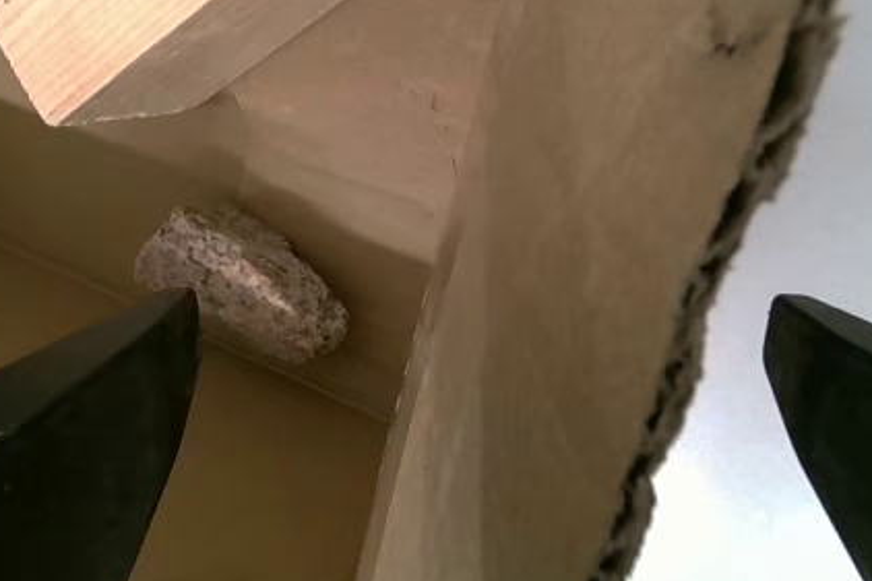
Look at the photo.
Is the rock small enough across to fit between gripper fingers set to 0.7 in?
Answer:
no
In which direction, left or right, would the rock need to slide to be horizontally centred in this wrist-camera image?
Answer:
right
